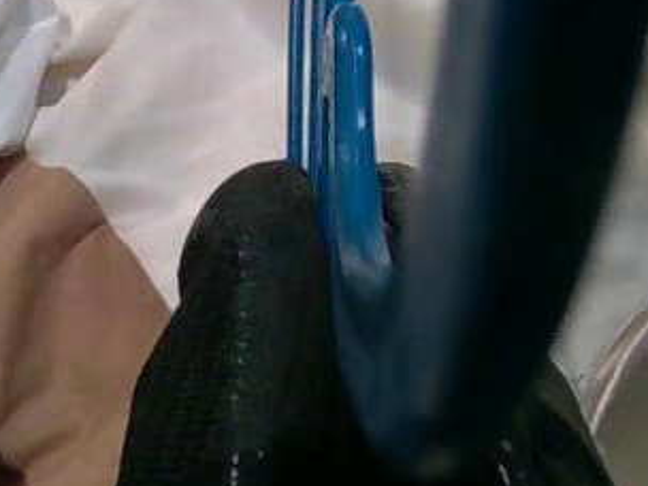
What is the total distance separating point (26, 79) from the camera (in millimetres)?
285

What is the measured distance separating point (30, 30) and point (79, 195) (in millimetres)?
79

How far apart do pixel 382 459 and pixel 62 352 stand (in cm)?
19.3

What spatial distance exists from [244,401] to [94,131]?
0.729ft

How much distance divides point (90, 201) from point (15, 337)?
1.76 inches

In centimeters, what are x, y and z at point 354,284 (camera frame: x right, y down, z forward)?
(0.2, 0.3, 6.8)

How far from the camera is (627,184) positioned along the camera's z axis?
0.858 ft

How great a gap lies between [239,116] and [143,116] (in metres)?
0.031

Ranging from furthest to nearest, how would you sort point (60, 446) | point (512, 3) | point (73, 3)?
1. point (73, 3)
2. point (60, 446)
3. point (512, 3)

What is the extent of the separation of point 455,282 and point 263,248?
15 millimetres

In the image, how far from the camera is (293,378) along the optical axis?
65 millimetres

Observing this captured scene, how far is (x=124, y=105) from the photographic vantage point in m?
0.272

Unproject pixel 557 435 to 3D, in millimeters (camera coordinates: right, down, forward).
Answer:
(18, 15, 71)

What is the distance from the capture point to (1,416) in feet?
0.781

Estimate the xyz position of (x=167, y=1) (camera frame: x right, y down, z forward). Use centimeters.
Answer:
(-5.3, -8.1, 28.2)

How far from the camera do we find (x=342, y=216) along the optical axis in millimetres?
72

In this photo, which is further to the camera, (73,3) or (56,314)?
(73,3)

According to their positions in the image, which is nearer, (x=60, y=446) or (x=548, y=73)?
(x=548, y=73)

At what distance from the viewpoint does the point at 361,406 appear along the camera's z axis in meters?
0.067

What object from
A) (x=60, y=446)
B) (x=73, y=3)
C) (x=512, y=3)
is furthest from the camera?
(x=73, y=3)

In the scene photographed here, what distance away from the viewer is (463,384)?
0.067m

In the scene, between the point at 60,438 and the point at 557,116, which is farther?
the point at 60,438

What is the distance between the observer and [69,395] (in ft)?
0.796
